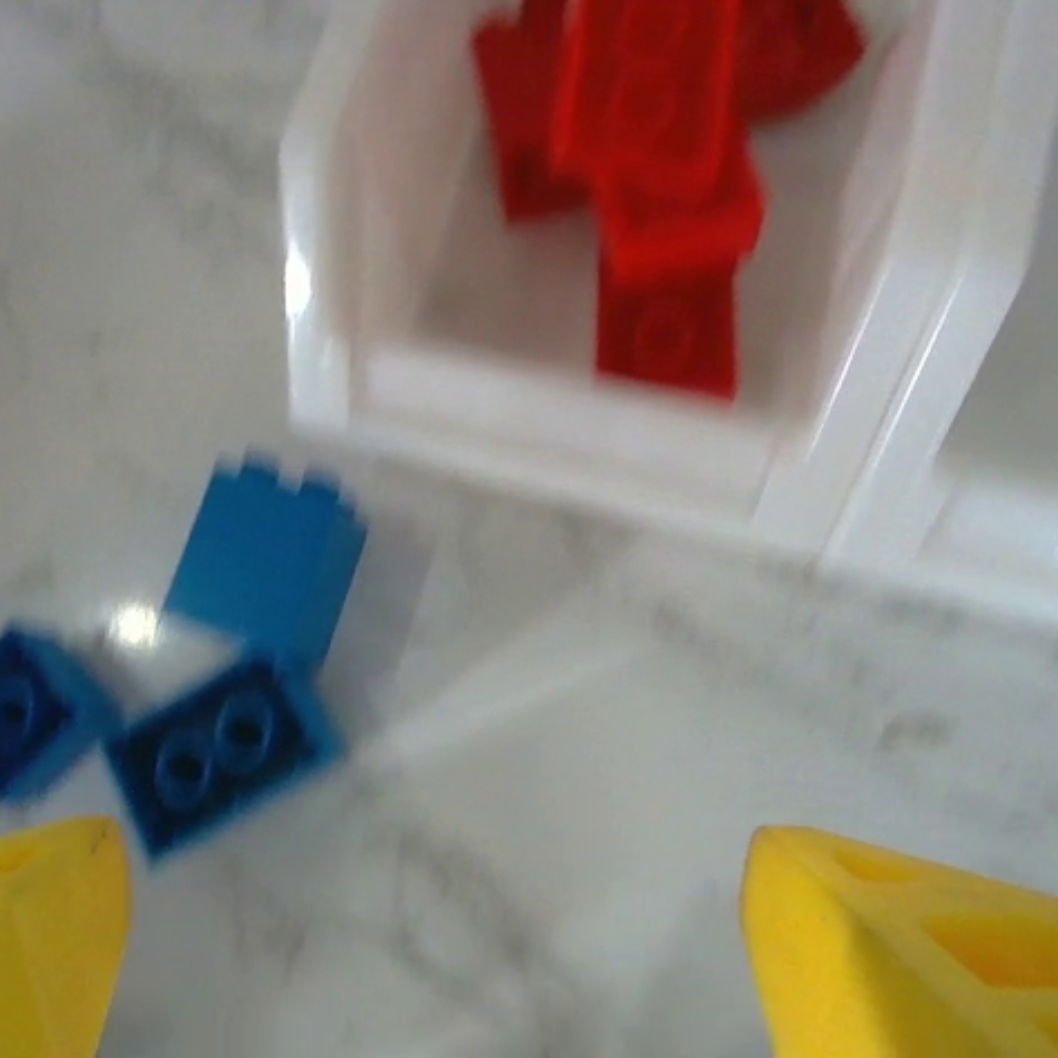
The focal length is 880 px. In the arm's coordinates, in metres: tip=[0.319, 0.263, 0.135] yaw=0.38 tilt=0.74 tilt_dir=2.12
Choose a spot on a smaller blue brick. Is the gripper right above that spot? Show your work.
Smaller blue brick: at (16, 722)
Where the gripper would land: (516, 830)
Gap right in the picture ≈ -0.119 m
Gap up in the picture ≈ 0.024 m
Picture right, in the arm's axes = (cos(yaw), sin(yaw)) = (cos(0.38), sin(0.38)) = (0.929, 0.371)
Picture up, in the arm's axes = (-sin(yaw), cos(yaw)) = (-0.371, 0.929)
Move = gap right · picture right + gap up · picture up = -0.119 · (0.929, 0.371) + 0.024 · (-0.371, 0.929) = (-0.119, -0.022) m
Target = tip + move = (0.319, 0.263) + (-0.119, -0.022) = (0.200, 0.241) m
Length of the move = √((-0.119)² + (-0.022)²) = 0.121 m
Lined up (within 0.02 m)? 0.121 ≥ 0.02, so no
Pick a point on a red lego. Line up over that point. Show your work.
Red lego: at (800, 36)
Where the gripper would land: (516, 830)
Gap right in the picture ≈ 0.078 m
Gap up in the picture ≈ 0.190 m
Picture right, in the arm's axes = (cos(yaw), sin(yaw)) = (cos(0.38), sin(0.38)) = (0.929, 0.371)
Picture up, in the arm's axes = (-sin(yaw), cos(yaw)) = (-0.371, 0.929)
Move = gap right · picture right + gap up · picture up = 0.078 · (0.929, 0.371) + 0.190 · (-0.371, 0.929) = (0.002, 0.205) m
Target = tip + move = (0.319, 0.263) + (0.002, 0.205) = (0.321, 0.468) m
Length of the move = √(0.002² + 0.205²) = 0.205 m
Lined up to begin with (within 0.02 m)? 0.205 ≥ 0.02, so no
